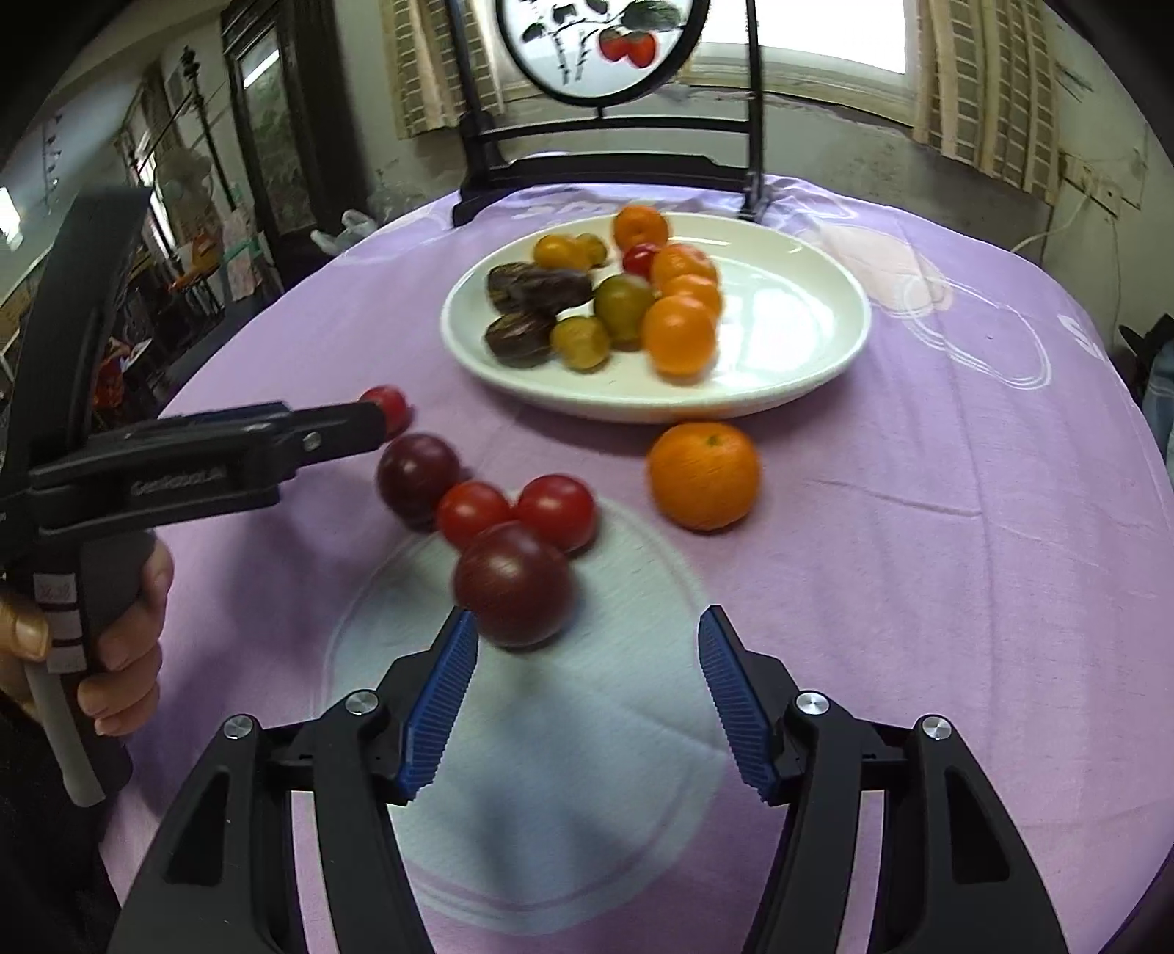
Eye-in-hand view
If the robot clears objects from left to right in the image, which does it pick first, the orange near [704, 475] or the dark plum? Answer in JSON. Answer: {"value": "the dark plum"}
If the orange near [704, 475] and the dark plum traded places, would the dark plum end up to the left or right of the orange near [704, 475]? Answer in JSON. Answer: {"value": "right"}
